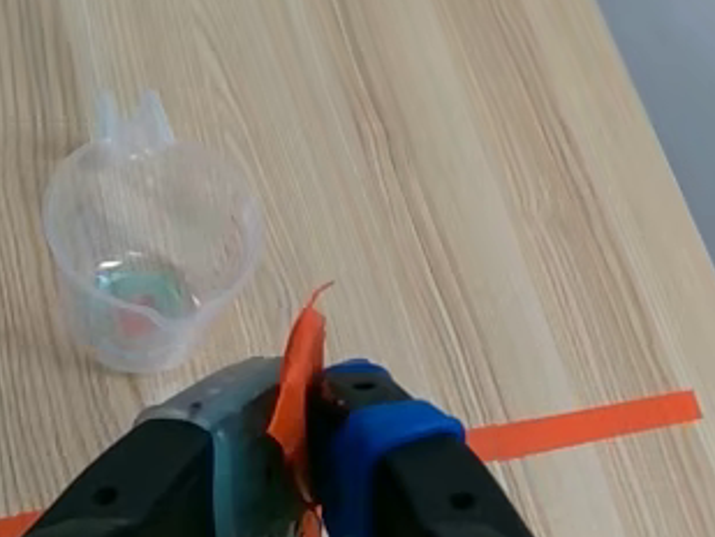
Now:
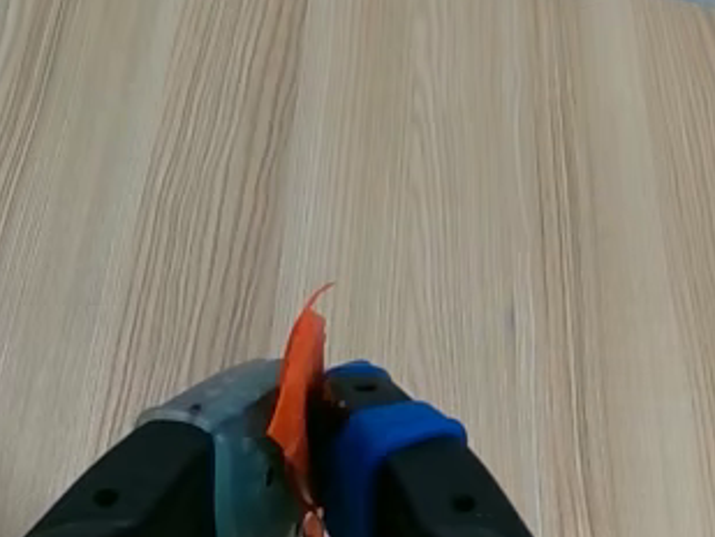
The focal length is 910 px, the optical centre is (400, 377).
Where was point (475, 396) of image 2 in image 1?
[258, 28]
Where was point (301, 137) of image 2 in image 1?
out of view
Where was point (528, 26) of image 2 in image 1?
out of view
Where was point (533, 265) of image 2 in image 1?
out of view
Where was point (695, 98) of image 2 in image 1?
out of view
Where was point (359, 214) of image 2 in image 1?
out of view
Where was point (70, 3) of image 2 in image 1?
out of view
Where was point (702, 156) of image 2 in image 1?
out of view
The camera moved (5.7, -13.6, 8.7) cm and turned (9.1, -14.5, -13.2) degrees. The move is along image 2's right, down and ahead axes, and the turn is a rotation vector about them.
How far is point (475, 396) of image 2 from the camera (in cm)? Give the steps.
Match in image 1: (258, 28)
Lens distortion: small
With the camera's turn undone = (258, 28) rotated by (-9.1, 14.5, 13.2) degrees = (553, 188)
Disparity in y = 188 − 396 = -208 px
Pixels from centre = 188 − 377 = -189 px
Depth = (focal length × move down − pixels from centre × move ahead) / disparity = (910 × (-13.6) − (-189) × 8.7) / (-208) = (-12376 − (-1644.3)) / (-208) = -10731.7 / (-208) = 51.6 cm
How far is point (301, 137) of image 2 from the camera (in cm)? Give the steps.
Match in image 1: out of view, so can't triangulate
Depth ≈ 56.7 cm
